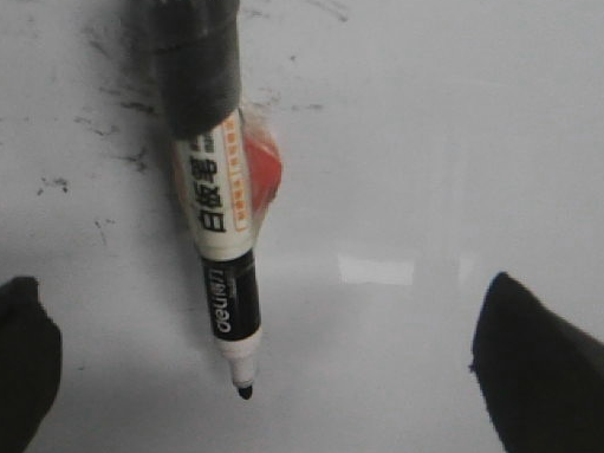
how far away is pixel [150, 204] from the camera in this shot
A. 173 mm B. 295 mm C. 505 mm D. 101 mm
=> A. 173 mm
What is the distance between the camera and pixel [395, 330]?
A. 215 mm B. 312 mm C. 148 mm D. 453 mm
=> A. 215 mm
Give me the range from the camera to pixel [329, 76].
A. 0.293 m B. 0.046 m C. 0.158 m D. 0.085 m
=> C. 0.158 m
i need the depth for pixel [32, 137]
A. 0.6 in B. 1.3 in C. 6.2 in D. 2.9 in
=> C. 6.2 in
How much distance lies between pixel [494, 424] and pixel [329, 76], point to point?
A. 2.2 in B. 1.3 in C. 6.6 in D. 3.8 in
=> D. 3.8 in
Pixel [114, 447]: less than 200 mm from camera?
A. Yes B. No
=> B. No
